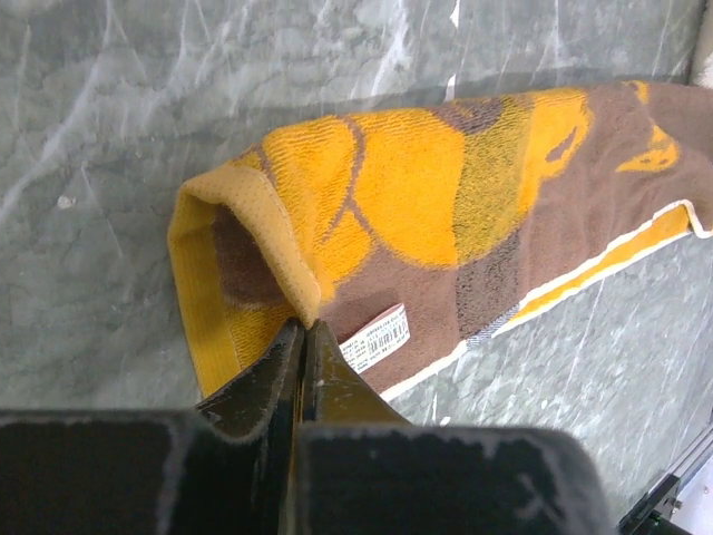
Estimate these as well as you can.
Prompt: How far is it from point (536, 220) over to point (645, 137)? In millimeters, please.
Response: 105 mm

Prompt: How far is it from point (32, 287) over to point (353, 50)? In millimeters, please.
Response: 130 mm

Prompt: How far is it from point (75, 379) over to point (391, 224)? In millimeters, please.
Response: 123 mm

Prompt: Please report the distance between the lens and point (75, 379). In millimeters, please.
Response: 136 mm

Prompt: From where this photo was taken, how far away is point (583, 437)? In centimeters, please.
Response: 40 cm

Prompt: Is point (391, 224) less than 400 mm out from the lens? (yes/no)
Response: yes

